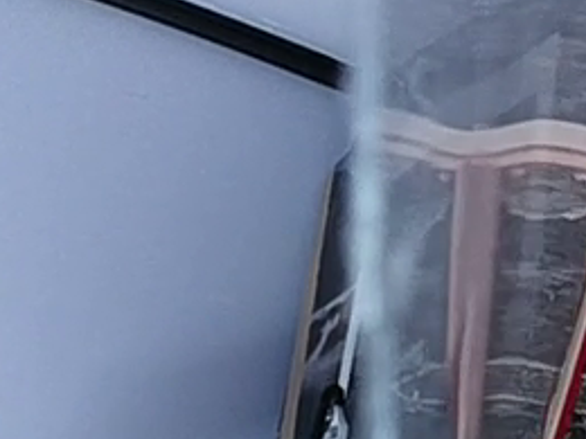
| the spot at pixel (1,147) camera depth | 90.1 cm |
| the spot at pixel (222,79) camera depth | 100.4 cm |
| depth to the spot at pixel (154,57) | 97.8 cm |
